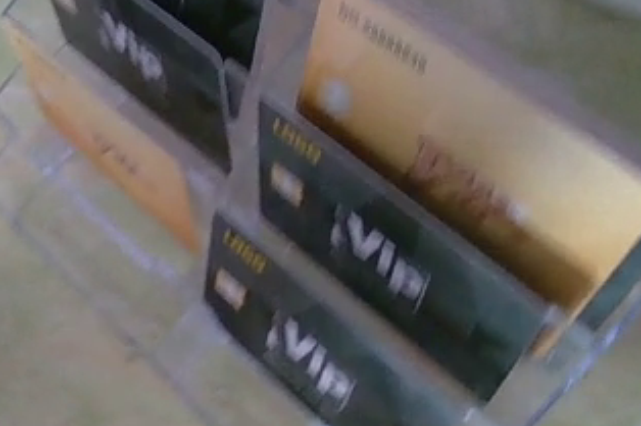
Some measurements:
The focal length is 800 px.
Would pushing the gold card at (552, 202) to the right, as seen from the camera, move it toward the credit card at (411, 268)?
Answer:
no
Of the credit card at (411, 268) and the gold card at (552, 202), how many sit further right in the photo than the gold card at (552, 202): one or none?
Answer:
none
